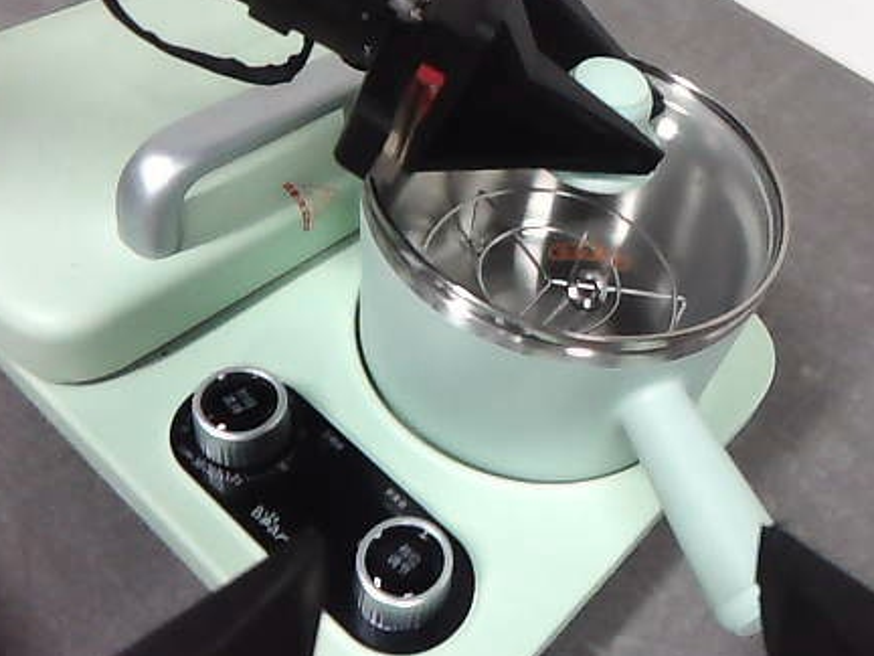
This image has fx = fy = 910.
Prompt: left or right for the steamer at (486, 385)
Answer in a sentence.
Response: Measured against the claw, the steamer at (486, 385) lies left.

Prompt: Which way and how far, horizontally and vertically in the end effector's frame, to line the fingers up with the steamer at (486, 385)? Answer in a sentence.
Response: In the gripper's frame, pointing the fingers straight at the steamer at (486, 385) calls for a shift of 1.9 cm to the left and 5.5 cm down.

